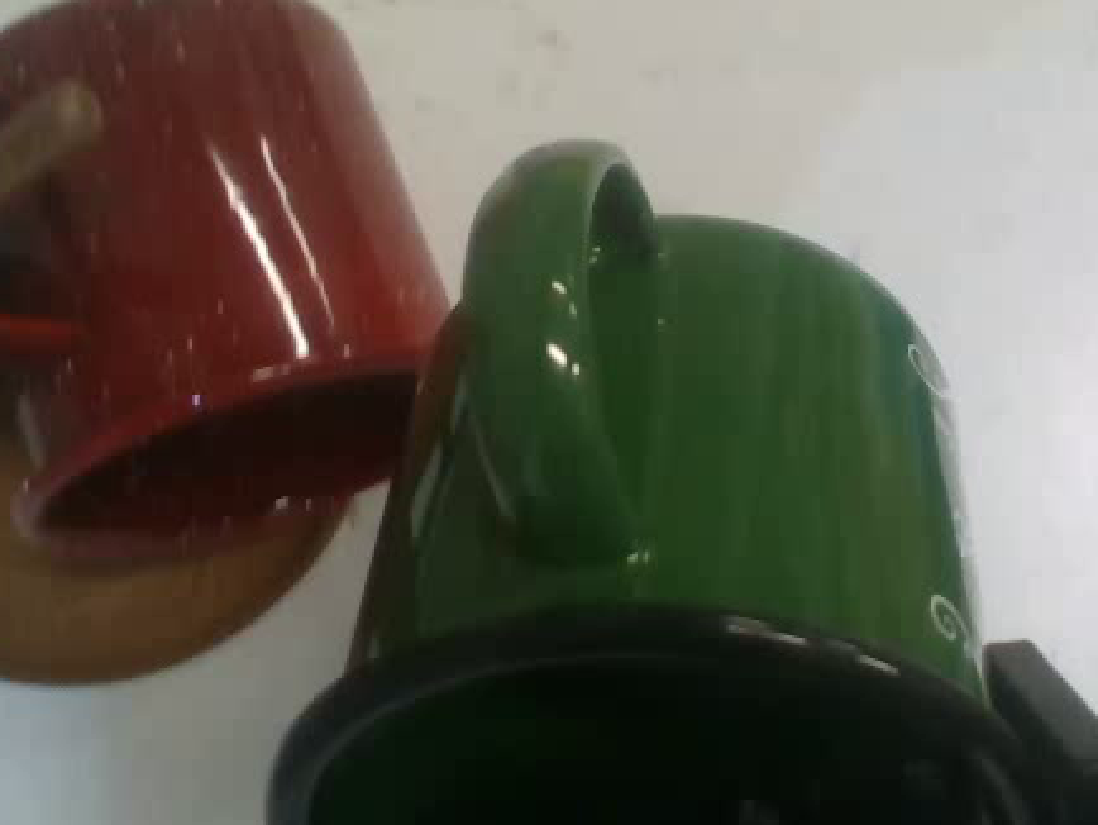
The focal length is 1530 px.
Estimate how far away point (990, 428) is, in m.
0.395
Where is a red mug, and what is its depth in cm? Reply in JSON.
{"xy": [211, 299], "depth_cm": 27.5}
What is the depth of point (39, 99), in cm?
23.3
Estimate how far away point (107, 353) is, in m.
0.274
